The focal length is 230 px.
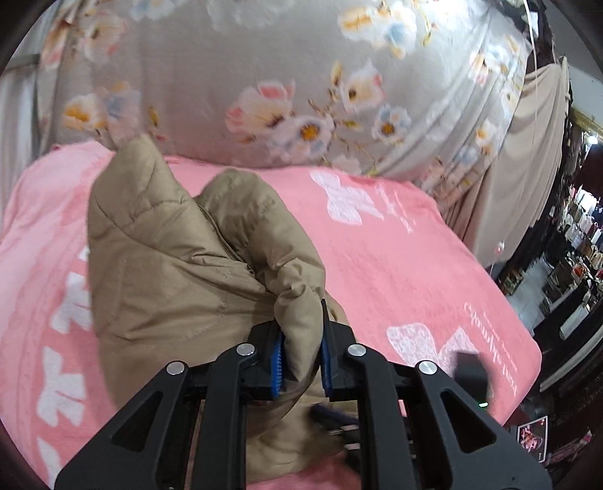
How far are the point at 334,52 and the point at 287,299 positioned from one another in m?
0.669

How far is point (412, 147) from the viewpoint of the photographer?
0.785m

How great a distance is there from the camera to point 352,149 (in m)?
0.782

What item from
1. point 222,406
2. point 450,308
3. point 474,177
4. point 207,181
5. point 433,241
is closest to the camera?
point 222,406

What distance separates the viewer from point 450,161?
82.7 centimetres

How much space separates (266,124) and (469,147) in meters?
0.849

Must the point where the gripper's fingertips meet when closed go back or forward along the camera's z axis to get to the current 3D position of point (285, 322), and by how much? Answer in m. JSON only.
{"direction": "back", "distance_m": 0.050}

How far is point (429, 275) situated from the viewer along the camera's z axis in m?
0.552

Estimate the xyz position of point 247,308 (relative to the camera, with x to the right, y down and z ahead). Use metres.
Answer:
(-0.030, 0.035, 0.121)

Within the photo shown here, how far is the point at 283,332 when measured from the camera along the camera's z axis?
0.261 feet

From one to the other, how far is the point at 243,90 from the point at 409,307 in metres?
0.654

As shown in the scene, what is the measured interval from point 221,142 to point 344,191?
430 mm

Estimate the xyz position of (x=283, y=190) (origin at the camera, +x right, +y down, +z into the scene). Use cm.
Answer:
(-5.1, -15.3, 64.2)

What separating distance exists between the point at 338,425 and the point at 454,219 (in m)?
1.146

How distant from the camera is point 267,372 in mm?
63

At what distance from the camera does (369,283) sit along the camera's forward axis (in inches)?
18.36

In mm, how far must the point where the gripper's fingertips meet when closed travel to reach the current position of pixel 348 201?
639

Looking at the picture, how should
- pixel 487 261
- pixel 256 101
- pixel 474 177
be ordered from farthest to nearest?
pixel 487 261, pixel 474 177, pixel 256 101

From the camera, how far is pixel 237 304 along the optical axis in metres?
0.121

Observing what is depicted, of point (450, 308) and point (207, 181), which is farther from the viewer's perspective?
point (207, 181)

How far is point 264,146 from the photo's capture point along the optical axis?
2.169 feet

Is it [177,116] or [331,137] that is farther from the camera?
[331,137]

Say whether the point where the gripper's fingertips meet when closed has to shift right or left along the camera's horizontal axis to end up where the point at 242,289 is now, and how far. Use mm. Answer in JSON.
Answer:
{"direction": "left", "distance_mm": 32}

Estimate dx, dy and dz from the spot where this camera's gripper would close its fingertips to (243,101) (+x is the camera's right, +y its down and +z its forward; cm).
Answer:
(-15.4, -41.1, 38.5)

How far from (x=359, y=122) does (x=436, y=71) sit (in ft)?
1.263

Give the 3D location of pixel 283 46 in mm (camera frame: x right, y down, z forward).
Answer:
(-46, -492, 421)

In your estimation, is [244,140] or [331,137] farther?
[331,137]
